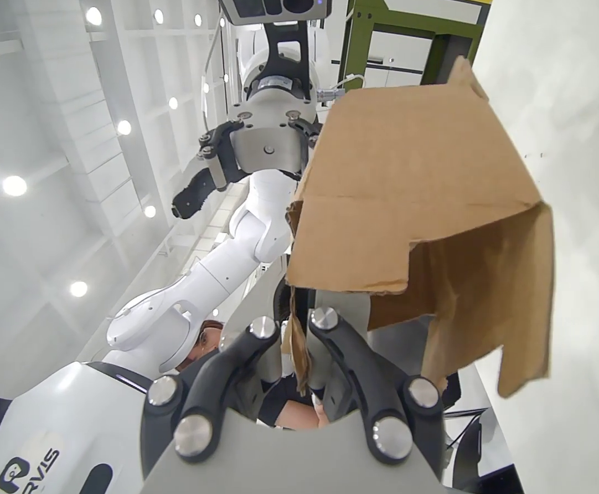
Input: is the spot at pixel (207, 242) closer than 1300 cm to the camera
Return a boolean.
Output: true
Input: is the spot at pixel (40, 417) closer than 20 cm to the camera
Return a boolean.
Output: false
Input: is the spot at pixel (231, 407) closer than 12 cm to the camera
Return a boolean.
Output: true
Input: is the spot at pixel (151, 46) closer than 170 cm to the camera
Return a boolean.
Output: false
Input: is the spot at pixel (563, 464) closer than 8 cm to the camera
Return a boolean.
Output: false
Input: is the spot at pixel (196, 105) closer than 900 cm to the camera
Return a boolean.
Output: true
